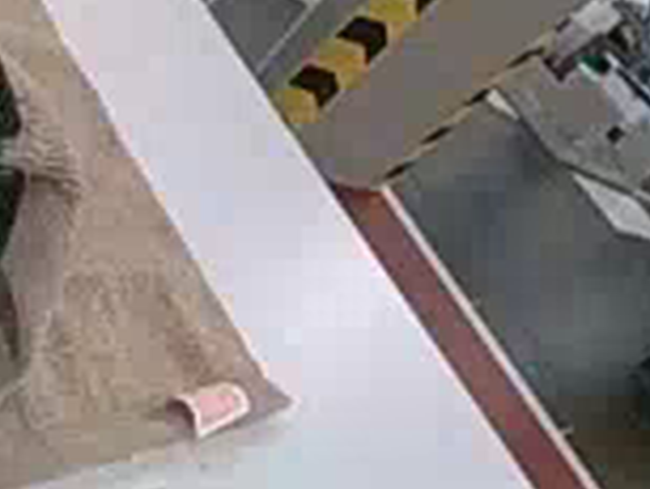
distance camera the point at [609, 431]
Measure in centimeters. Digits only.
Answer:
348.2
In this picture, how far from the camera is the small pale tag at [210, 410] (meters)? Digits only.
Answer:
0.343
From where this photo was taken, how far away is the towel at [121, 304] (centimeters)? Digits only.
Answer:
34.4
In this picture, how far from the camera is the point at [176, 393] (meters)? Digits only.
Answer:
0.339
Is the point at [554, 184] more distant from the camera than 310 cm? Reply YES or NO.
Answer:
YES.
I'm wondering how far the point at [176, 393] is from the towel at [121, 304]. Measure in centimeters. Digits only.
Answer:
3.8
